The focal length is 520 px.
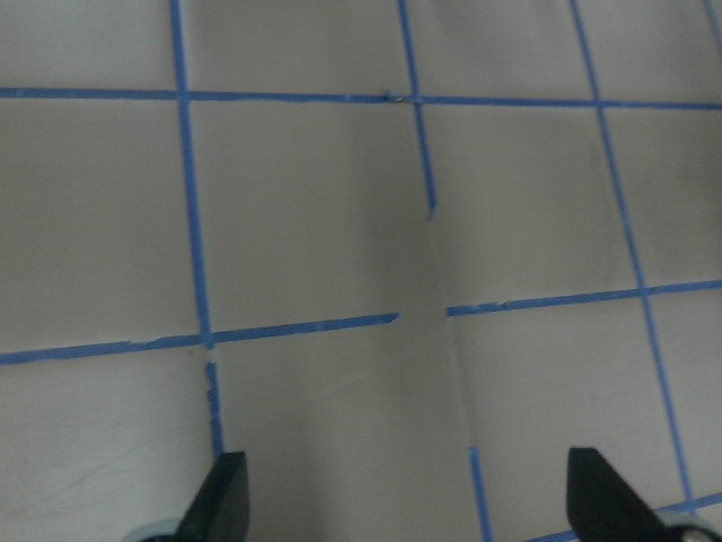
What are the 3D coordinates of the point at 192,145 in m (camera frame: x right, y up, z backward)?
(-0.166, 0.124, -0.506)

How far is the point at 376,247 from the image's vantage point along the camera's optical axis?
1.760 ft

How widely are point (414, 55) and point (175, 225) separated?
0.323 meters

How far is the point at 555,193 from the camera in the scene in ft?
1.989

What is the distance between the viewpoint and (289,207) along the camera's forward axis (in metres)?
0.520

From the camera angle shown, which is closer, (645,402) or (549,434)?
(549,434)

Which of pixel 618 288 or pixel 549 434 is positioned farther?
pixel 618 288

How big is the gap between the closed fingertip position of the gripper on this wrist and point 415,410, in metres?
0.368

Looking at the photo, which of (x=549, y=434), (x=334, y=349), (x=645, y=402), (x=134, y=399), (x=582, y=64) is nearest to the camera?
(x=134, y=399)

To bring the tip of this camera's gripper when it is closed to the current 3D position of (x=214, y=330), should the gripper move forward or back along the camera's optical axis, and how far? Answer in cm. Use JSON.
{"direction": "forward", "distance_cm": 32.1}

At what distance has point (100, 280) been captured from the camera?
0.464 m

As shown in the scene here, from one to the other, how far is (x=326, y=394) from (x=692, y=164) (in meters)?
0.550

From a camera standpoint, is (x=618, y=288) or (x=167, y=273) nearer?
(x=167, y=273)

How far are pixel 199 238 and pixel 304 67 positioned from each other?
8.44 inches

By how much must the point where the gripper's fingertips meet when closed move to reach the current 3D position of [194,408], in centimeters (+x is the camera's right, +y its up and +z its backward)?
(-16.3, -6.3, -30.5)

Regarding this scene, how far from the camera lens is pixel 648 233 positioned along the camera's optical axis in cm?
63.1

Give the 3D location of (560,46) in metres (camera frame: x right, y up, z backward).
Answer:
(0.243, 0.280, -0.648)

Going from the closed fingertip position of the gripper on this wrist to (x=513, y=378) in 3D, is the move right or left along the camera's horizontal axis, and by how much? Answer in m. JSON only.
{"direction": "right", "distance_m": 0.145}

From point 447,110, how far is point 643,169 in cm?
26.5

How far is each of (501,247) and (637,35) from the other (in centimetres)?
36.9

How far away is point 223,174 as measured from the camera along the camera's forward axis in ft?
1.669

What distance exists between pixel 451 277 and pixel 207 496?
1.486 feet

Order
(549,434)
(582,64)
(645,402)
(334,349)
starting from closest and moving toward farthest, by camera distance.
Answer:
1. (334,349)
2. (549,434)
3. (645,402)
4. (582,64)

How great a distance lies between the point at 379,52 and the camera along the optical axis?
578 mm

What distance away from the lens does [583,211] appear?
2.009 feet

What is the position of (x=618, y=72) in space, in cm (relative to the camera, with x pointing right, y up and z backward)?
(32.3, 25.4, -66.3)

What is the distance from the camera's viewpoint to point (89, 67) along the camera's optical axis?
19.45 inches
